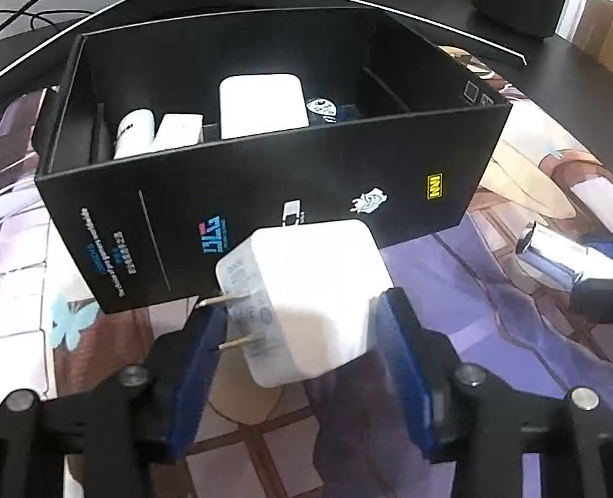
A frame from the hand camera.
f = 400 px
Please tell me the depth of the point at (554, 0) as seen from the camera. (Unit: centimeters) About 39cm
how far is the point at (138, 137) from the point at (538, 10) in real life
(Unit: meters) About 0.53m
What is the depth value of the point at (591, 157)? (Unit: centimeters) About 26cm
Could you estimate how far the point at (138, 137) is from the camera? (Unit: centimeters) About 19cm
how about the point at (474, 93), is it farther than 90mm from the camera Yes
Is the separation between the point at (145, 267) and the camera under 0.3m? Yes
